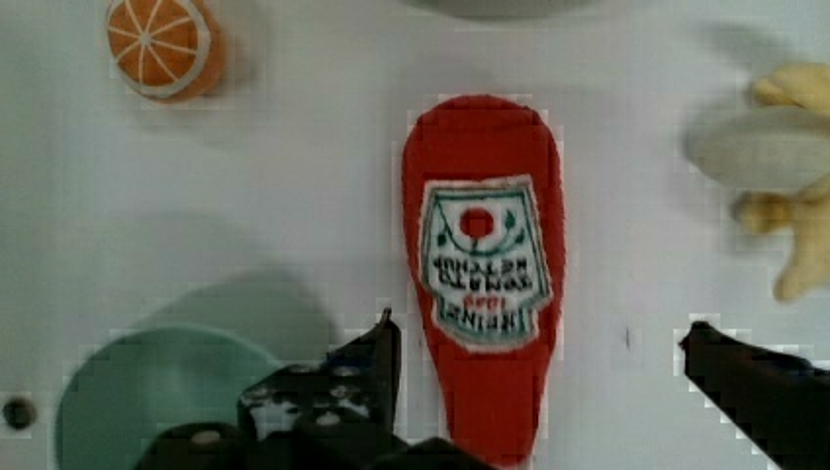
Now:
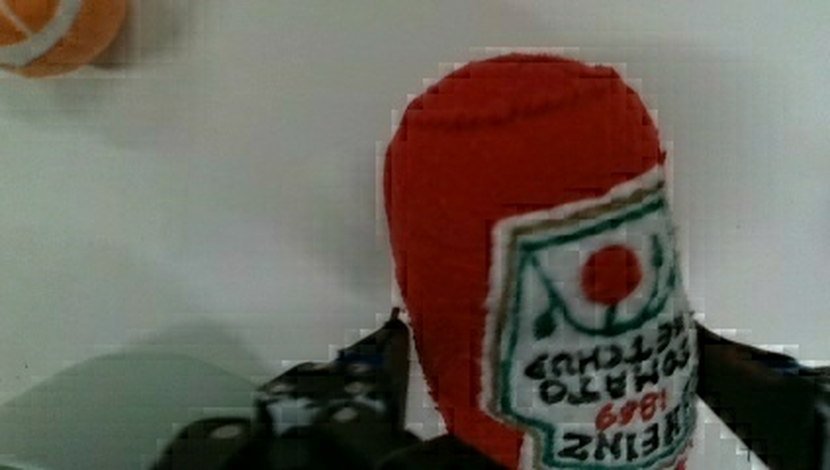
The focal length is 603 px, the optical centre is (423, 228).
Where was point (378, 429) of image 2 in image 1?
on the gripper
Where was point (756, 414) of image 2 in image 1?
on the gripper
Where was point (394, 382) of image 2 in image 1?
on the gripper
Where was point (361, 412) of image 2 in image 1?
on the gripper
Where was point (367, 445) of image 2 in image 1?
on the gripper
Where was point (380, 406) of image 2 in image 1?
on the gripper
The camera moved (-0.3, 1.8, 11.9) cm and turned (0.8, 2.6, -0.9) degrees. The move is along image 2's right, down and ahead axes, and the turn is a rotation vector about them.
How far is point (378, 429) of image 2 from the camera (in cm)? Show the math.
Match in image 1: it moves with the camera, so can't triangulate
Estimated depth: about 10.0 cm
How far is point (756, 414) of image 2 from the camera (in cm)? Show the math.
Match in image 1: it moves with the camera, so can't triangulate
Estimated depth: about 13.4 cm
